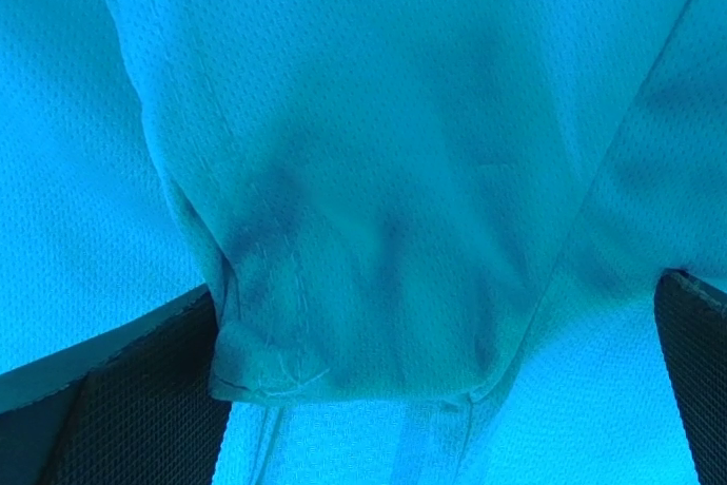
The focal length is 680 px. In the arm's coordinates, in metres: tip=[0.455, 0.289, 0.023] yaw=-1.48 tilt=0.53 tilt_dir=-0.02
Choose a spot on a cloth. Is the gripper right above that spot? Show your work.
Cloth: at (404, 74)
Spot straight below the gripper: (455, 273)
Error right in the image ~ -0.010 m
Error up in the image ~ 0.044 m
Image right, in the arm's axes = (cos(yaw), sin(yaw)) = (cos(-1.48), sin(-1.48)) = (0.091, -0.996)
Image up, in the arm's axes = (-sin(yaw), cos(yaw)) = (0.996, 0.091)
Move = error right * image right + error up * image up = -0.010 * (0.091, -0.996) + 0.044 * (0.996, 0.091) = (0.043, 0.014) m
Goal = tip + move = (0.455, 0.289) + (0.043, 0.014) = (0.498, 0.303) m
Length of the move = sqrt(0.043**2 + 0.014**2) = 0.045 m
Lined up (within 0.02 m)? 0.045 >= 0.02, so no
